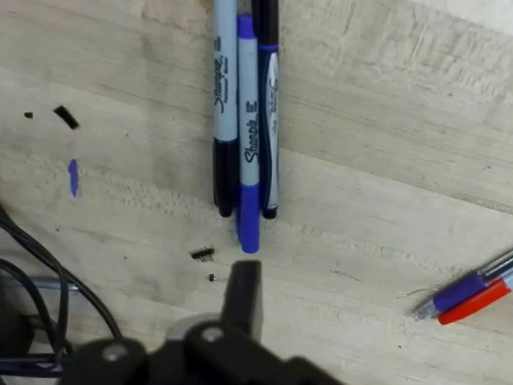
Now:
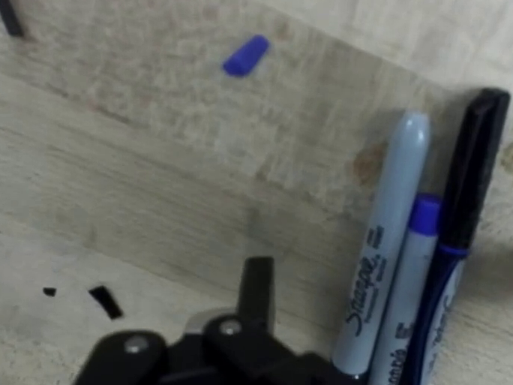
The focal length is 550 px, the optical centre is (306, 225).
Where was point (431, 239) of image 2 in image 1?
[252, 41]
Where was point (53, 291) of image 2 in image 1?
[31, 114]
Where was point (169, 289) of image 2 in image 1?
[104, 102]
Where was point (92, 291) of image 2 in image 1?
[56, 111]
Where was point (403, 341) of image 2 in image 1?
[252, 114]
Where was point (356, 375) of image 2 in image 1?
[229, 141]
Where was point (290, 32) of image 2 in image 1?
out of view
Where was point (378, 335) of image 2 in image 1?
[237, 113]
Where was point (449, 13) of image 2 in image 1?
out of view
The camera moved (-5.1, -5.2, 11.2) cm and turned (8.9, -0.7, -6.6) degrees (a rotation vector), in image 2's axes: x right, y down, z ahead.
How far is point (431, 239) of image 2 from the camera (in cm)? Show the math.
Same point in image 1: (252, 41)
Lens distortion: small
Corrected for the turn = (252, 41) rotated by (-8.9, 0.7, 6.6) degrees = (277, 128)
Shift in x = 277 − 431 = -154 px
Pixels from centre = 277 − 306 = -29 px
Depth = (focal length × move right − pixels from centre × move ahead) ÷ shift = (550 × (-5.1) − (-29) × 11.2) ÷ (-154) = (-2805 − (-324.8)) ÷ (-154) = -2480.2 ÷ (-154) = 16.1 cm
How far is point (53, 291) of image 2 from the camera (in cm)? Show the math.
Same point in image 1: (31, 114)
Lens distortion: small
Corrected for the turn = (31, 114) rotated by (-8.9, 0.7, 6.6) degrees = (55, 172)
Shift in y = 172 − 291 = -119 px
Pixels from centre = 172 − 225 = -53 px
Depth = (focal length × move down − pixels from centre × move ahead) ÷ shift = (550 × (-5.2) − (-53) × 11.2) ÷ (-119) = (-2860 − (-593.6)) ÷ (-119) = -2266.4 ÷ (-119) = 19.0 cm
